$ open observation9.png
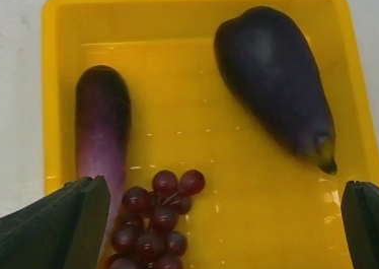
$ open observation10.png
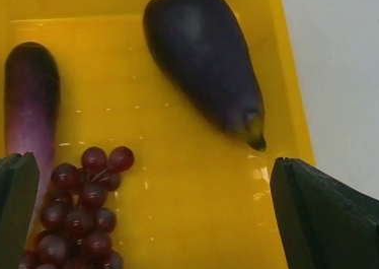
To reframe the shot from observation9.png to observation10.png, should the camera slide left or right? Right
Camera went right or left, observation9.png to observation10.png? Right
